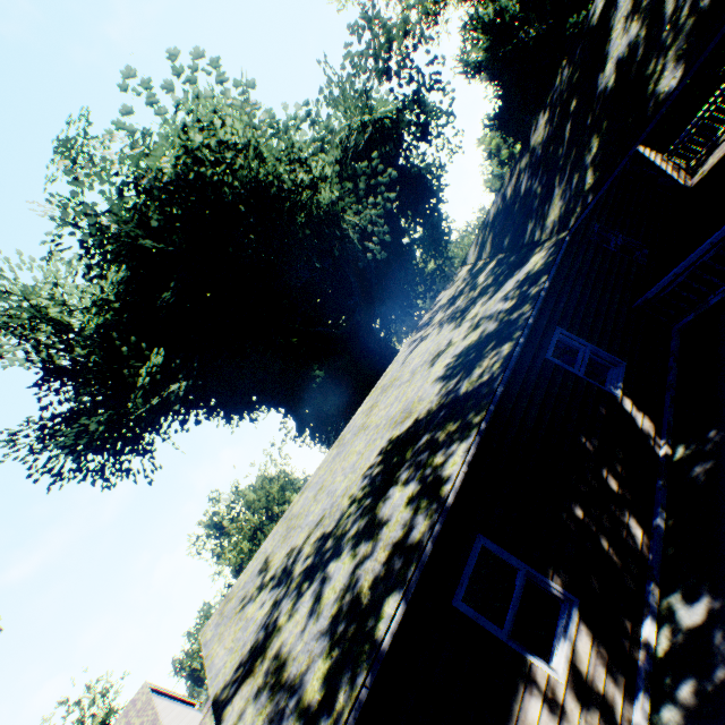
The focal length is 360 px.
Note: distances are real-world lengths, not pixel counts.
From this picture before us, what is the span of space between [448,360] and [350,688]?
591 cm

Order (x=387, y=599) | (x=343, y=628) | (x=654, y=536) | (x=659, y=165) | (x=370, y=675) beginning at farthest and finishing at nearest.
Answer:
(x=659, y=165) → (x=654, y=536) → (x=343, y=628) → (x=387, y=599) → (x=370, y=675)

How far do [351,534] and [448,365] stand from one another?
392 centimetres

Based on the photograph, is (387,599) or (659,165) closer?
(387,599)

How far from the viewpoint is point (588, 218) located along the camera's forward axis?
10.8 meters

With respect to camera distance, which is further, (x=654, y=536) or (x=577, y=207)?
(x=577, y=207)

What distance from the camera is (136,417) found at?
14609 mm

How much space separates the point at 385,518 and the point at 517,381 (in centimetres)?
381

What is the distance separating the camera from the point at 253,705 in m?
4.39

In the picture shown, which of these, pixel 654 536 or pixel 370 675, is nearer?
pixel 370 675

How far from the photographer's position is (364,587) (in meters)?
4.30

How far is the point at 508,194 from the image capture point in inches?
484

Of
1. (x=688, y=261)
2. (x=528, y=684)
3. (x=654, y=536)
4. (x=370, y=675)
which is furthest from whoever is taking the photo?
(x=688, y=261)

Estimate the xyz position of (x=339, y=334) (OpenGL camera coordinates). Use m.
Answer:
(-1.40, 1.68, -21.92)

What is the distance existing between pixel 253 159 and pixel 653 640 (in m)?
17.9

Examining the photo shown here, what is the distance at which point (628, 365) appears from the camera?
25.5ft

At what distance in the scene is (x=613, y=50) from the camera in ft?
25.2

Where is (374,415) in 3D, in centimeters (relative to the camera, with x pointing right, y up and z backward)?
(32, -142, -976)

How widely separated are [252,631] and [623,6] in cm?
1419

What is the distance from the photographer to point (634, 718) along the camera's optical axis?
4.47 m

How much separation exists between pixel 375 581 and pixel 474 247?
13.8 metres

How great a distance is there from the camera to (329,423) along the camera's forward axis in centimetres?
2642

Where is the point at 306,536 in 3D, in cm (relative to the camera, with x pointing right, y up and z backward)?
(-111, -345, -719)
